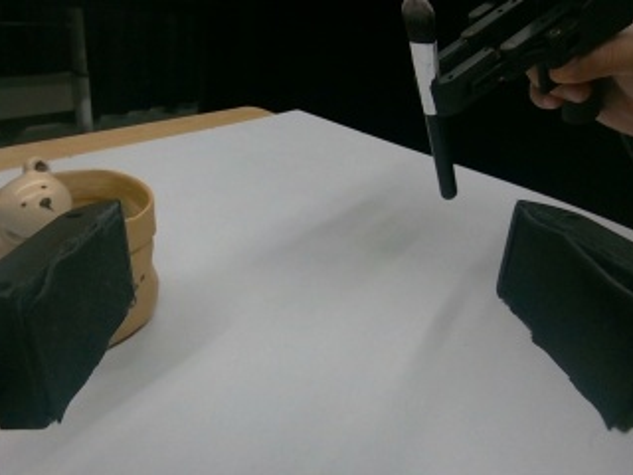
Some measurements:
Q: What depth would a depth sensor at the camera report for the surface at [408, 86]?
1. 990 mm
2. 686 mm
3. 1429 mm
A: 1
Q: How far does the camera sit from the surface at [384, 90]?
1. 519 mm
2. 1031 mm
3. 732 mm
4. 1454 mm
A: 2
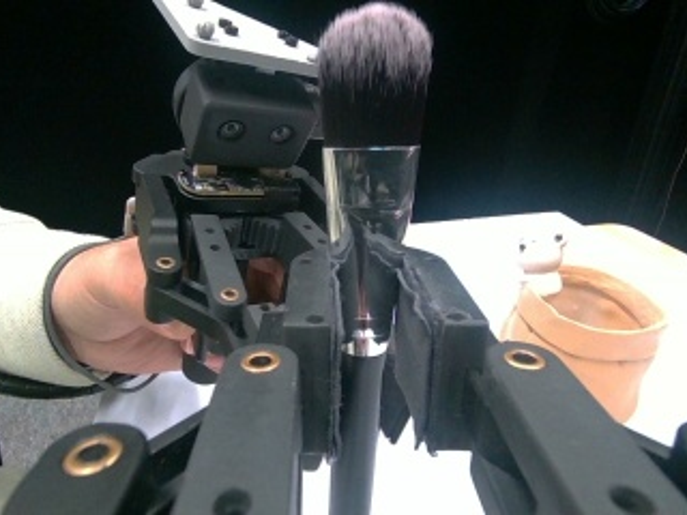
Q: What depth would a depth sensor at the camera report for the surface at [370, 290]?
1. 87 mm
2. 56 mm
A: 1
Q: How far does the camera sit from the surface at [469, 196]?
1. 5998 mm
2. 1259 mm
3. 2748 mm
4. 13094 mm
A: 2
